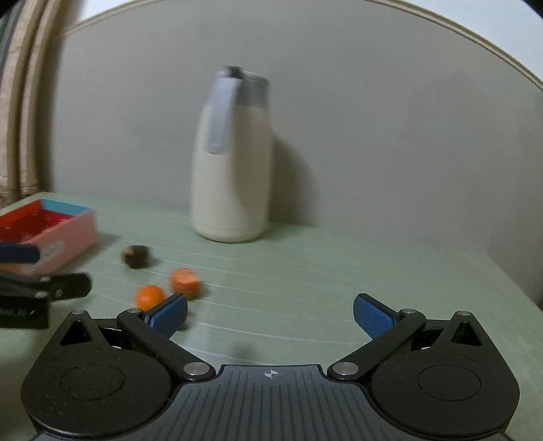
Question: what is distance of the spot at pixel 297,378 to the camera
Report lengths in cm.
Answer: about 5.5 cm

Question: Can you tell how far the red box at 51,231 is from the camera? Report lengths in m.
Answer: about 0.234 m

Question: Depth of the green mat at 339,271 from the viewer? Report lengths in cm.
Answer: about 35.1 cm

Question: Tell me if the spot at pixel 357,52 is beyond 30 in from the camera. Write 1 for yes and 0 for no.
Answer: 0

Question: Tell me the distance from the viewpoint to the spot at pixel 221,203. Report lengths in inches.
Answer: about 14.5 in

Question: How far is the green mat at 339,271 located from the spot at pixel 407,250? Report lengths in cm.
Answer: about 19.4 cm

